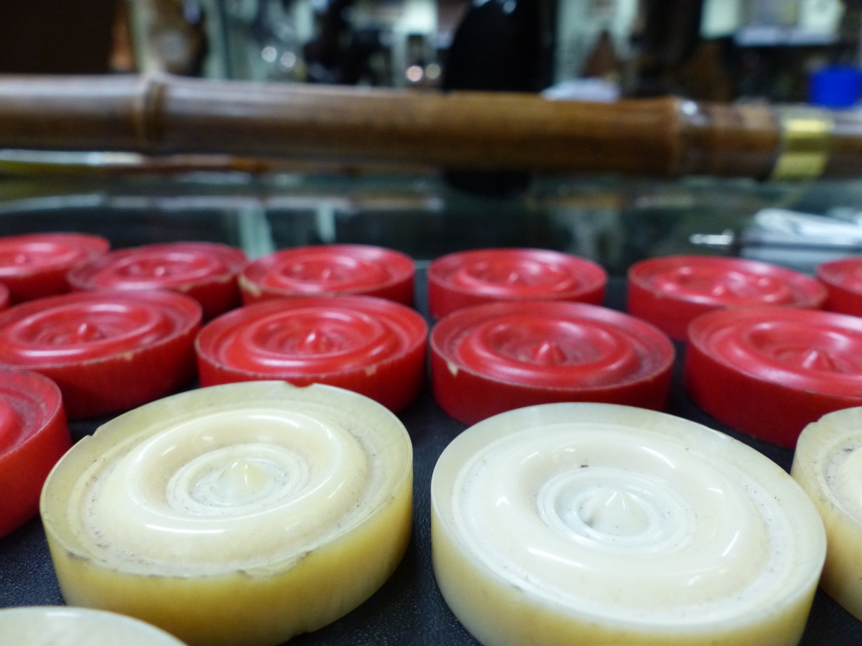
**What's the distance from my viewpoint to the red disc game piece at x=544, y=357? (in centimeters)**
11.2 centimeters

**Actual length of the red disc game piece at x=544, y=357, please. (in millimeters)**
32 millimeters

